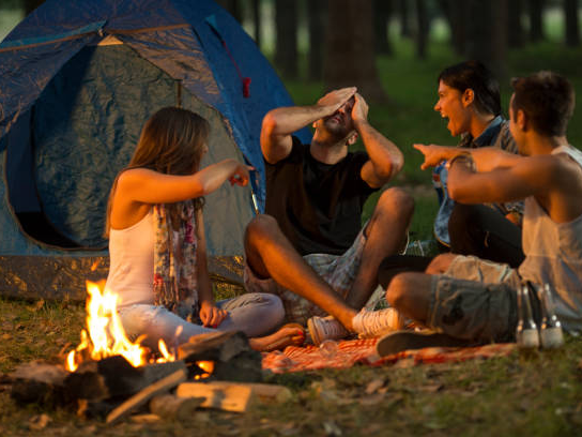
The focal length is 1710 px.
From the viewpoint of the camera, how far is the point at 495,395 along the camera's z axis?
649cm

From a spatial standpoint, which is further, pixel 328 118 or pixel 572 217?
pixel 328 118

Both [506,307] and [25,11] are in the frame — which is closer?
[506,307]

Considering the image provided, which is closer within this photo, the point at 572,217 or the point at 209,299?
the point at 572,217

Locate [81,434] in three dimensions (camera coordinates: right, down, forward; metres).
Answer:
(-0.80, 0.82, 6.51)

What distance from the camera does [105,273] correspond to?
11.6m

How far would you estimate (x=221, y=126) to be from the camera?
1271cm

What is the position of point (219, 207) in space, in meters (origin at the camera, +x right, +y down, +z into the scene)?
(-0.51, -0.08, 12.25)

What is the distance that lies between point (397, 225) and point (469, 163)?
1361mm

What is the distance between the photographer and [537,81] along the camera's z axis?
23.5 ft

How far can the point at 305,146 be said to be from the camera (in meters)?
9.90

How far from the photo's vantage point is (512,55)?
51.0m

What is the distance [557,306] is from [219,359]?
1.47 metres

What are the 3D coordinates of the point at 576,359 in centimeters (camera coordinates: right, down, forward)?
(117, 58, 699)

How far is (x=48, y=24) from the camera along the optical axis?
1229 centimetres

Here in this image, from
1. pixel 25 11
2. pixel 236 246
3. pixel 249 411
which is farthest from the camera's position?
pixel 25 11

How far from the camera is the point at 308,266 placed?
29.1 feet

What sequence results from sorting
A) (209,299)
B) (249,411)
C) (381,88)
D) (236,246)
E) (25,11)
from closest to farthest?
1. (249,411)
2. (209,299)
3. (236,246)
4. (25,11)
5. (381,88)

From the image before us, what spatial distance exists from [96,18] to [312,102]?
22.2m

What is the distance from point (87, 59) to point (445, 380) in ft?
22.7

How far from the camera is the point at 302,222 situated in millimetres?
9648

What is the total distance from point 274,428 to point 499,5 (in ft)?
97.2

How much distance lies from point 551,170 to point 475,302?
746mm
